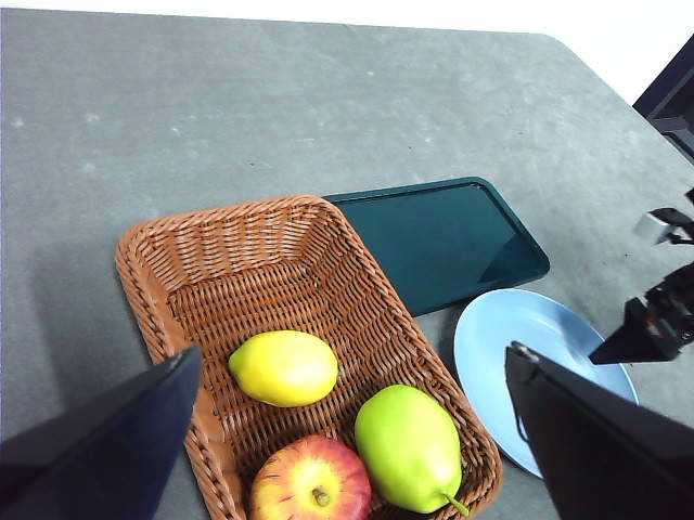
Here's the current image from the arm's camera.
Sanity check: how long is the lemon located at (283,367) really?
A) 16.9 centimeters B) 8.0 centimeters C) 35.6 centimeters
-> B
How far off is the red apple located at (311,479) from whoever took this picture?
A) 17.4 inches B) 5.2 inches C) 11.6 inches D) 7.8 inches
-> C
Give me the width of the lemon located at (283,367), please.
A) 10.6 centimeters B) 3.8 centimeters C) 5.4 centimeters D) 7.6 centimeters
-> C
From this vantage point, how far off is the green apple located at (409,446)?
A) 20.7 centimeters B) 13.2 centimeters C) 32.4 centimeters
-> C
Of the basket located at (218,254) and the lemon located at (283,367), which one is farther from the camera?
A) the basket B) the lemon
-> A
